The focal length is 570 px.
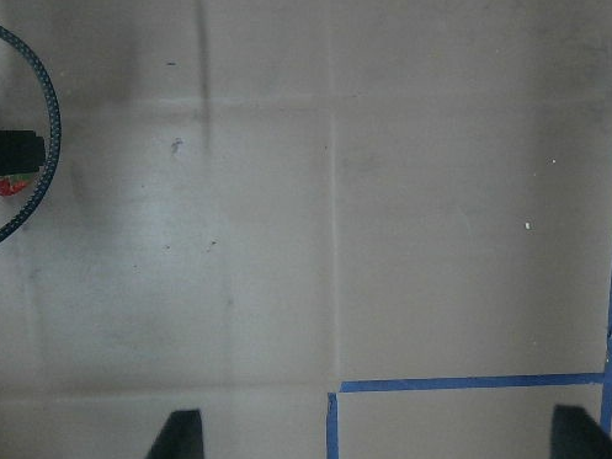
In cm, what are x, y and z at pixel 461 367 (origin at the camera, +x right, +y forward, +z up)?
(13.1, 48.2, -11.7)

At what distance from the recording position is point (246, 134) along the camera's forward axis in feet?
1.464

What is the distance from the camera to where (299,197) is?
45.5 cm

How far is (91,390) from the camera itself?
0.496 meters

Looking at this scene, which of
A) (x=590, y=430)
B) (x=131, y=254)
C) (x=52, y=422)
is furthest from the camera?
(x=52, y=422)

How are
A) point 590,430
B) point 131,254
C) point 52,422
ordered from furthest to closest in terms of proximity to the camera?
1. point 52,422
2. point 131,254
3. point 590,430

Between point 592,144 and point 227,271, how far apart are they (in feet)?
1.010

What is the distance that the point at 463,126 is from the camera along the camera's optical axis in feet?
1.442

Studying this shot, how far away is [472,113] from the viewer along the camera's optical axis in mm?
437

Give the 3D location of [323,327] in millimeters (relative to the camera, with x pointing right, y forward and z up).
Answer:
(14, 478, -82)

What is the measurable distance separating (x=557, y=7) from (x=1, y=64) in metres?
0.421

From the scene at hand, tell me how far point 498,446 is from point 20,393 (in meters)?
0.412

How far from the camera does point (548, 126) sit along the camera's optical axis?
0.437 m

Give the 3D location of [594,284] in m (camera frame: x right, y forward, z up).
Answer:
(0.237, 0.463, -0.046)

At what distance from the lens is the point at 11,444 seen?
1.670 feet

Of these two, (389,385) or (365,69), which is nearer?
(365,69)

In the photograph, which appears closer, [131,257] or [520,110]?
[520,110]

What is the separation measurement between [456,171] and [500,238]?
6.6 cm

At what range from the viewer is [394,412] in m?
0.493

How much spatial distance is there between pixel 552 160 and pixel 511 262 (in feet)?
0.288

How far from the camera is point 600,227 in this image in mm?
453

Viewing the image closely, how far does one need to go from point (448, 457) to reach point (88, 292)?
338mm

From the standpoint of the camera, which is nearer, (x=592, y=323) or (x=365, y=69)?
(x=365, y=69)
